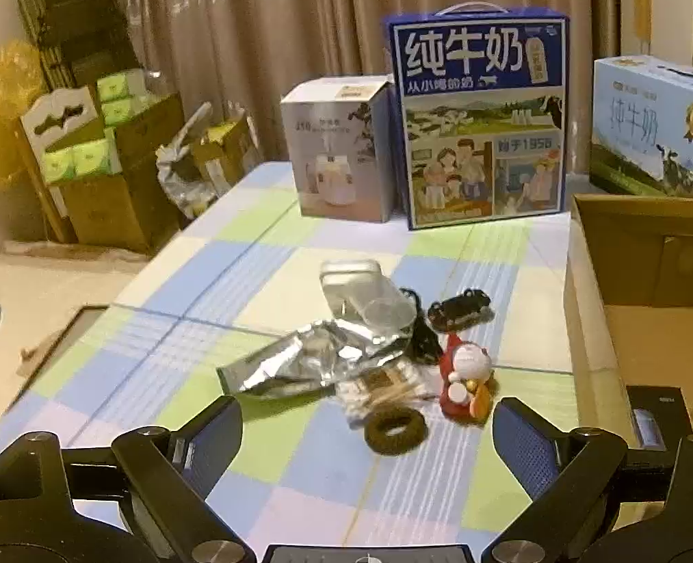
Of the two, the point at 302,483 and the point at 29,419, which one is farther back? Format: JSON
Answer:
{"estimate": "point at 29,419"}
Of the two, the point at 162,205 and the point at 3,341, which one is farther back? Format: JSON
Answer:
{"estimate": "point at 162,205"}
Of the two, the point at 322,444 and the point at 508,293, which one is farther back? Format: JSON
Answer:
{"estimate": "point at 508,293"}
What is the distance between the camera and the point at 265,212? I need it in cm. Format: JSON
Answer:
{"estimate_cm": 78.4}
